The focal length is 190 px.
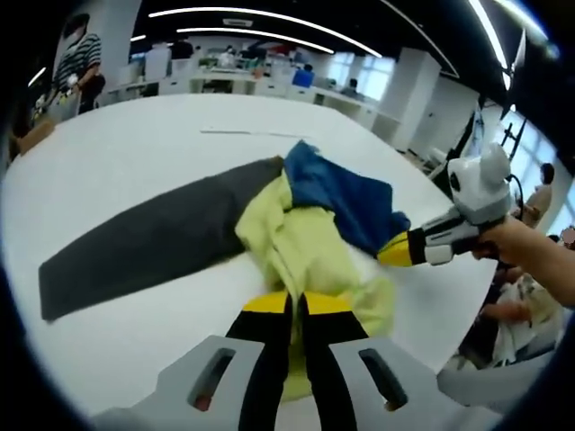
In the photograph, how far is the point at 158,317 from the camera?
118 mm

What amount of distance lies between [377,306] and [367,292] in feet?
0.049

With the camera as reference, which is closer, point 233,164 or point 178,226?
point 178,226

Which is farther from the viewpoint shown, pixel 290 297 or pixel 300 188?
pixel 300 188

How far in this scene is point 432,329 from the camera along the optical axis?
0.498ft

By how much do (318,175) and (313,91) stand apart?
7.863 feet

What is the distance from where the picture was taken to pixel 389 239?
0.745 ft

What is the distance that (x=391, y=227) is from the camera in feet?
0.736

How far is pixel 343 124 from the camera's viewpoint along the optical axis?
757 mm

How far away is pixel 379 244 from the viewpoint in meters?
0.226

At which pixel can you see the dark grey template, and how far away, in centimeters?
(152, 238), 16.9 centimeters

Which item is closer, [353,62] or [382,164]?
[382,164]

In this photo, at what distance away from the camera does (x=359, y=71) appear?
394.1 cm

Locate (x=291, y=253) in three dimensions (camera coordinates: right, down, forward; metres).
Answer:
(0.003, 0.027, 0.136)

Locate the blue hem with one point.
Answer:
[377,229]

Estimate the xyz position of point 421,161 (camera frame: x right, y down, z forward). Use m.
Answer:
(3.058, -1.231, 3.457)

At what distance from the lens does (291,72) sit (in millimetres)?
1941

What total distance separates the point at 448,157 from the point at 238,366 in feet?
3.076

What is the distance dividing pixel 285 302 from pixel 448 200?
67.2 cm
